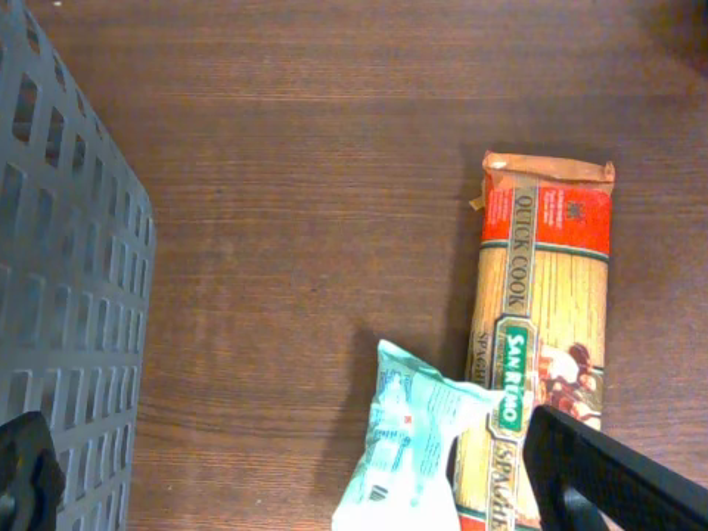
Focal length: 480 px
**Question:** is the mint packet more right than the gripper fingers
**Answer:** Yes

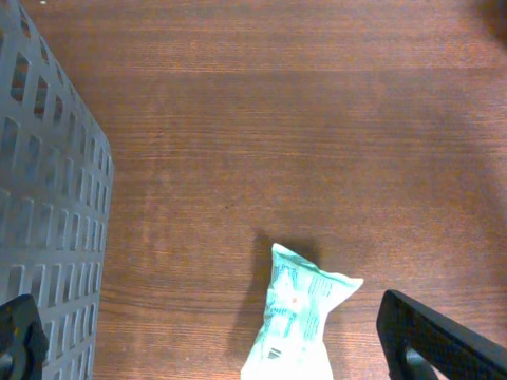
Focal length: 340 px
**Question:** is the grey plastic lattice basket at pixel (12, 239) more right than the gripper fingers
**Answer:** No

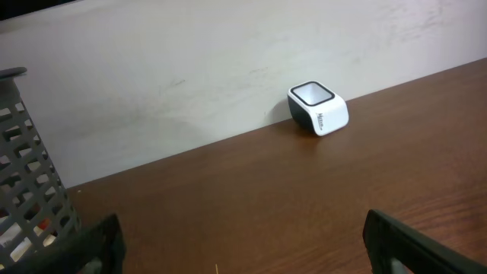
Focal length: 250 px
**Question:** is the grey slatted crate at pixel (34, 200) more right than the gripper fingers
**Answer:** No

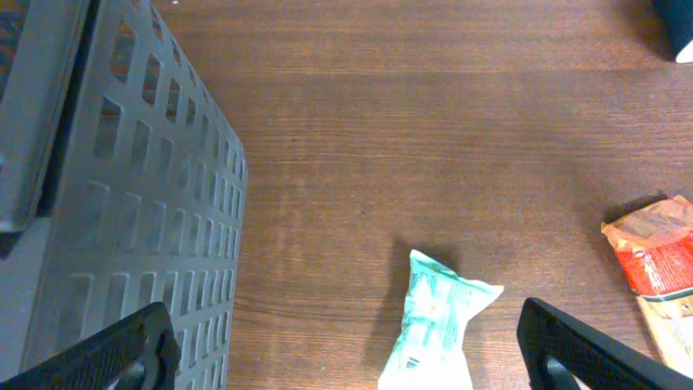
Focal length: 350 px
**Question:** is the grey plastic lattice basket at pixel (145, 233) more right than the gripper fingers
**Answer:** No

